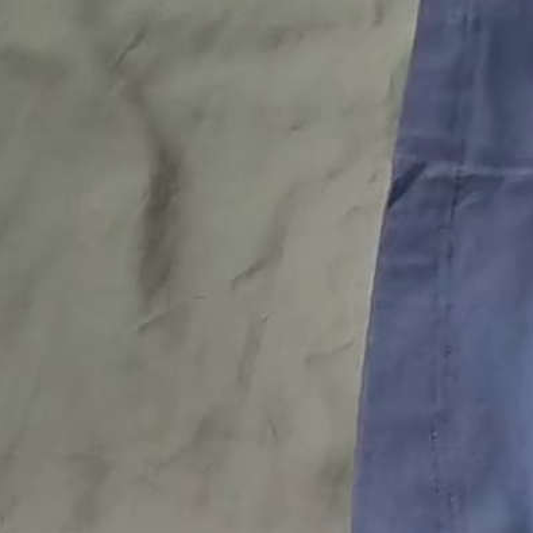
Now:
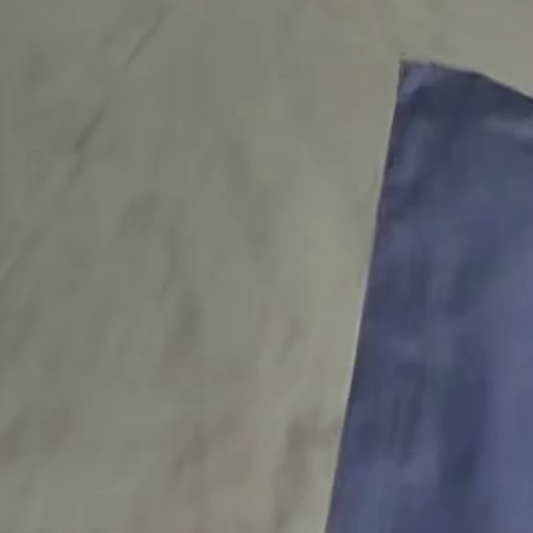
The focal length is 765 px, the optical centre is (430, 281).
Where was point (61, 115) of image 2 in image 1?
out of view
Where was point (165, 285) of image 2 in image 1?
out of view
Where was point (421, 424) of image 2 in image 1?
out of view
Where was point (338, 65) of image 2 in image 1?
out of view
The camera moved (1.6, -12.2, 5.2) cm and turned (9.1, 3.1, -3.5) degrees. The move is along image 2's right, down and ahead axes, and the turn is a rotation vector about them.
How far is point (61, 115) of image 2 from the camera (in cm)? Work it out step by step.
Same point in image 1: out of view, so can't triangulate
Depth by eye ~ 27.9 cm
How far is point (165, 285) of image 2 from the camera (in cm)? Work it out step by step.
Same point in image 1: out of view, so can't triangulate
Depth by eye ~ 24.6 cm
